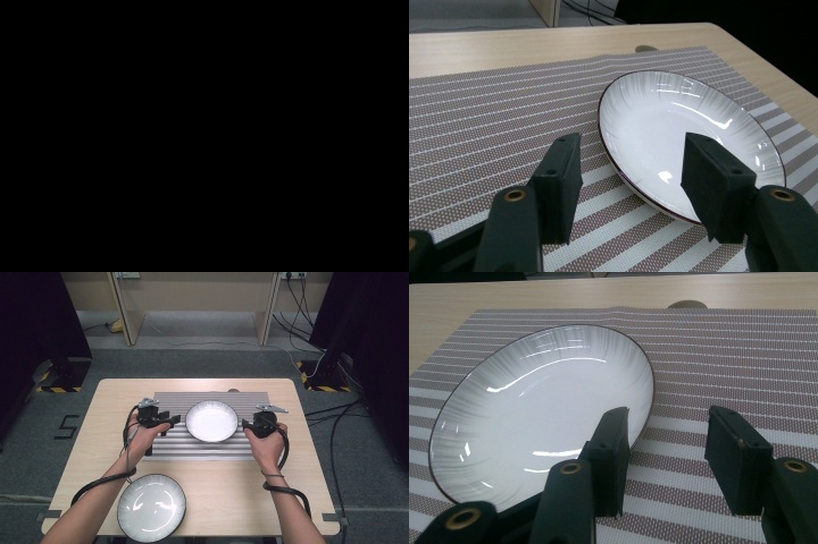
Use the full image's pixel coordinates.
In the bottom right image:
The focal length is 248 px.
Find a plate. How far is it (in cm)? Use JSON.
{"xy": [542, 408], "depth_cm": 23.4}
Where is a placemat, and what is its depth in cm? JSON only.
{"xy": [746, 357], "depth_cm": 23.3}
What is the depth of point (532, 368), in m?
0.252
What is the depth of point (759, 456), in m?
0.071
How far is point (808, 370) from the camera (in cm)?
21.4
